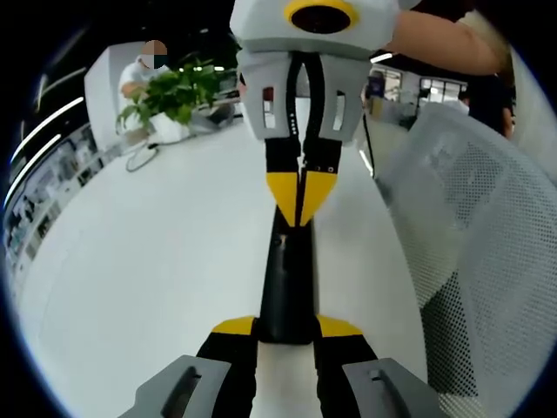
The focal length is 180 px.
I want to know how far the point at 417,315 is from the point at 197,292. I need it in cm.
18.5 cm
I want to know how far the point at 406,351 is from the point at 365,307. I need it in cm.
5.1 cm
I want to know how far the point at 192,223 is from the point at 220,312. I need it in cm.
12.0 cm
